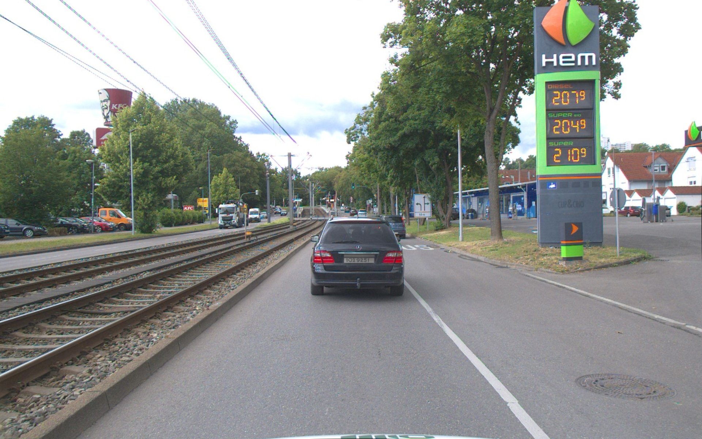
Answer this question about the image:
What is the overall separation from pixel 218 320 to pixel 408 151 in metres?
35.3

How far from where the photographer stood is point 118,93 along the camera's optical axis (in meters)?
63.2

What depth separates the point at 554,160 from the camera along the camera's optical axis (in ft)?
63.4

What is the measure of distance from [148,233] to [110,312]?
1825 inches

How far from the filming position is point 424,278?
14.7m

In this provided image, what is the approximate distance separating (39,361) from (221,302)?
11.4 ft

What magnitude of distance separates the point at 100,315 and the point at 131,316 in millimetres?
679

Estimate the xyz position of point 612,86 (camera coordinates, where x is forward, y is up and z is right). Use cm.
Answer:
(2541, 531, 1103)

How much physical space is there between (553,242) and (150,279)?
12.6 metres

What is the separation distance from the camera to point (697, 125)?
35.9 metres

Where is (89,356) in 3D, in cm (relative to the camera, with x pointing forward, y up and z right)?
(615, -139, -278)

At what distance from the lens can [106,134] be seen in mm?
62843

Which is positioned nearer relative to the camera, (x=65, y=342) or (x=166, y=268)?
(x=65, y=342)

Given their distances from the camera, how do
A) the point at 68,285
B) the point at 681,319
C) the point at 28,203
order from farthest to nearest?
the point at 28,203 > the point at 68,285 > the point at 681,319

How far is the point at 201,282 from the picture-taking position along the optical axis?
523 inches

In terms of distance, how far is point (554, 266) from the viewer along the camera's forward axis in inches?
629

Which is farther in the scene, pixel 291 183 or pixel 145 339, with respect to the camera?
pixel 291 183

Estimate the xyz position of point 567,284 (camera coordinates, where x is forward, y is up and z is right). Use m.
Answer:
(13.00, -1.45, 4.64)

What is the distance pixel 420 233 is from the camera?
40.4 m

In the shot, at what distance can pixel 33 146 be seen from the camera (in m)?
44.7

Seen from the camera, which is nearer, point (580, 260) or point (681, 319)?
point (681, 319)

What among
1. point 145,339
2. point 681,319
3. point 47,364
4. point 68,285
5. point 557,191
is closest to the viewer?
point 47,364

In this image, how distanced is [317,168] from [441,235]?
88.1 feet
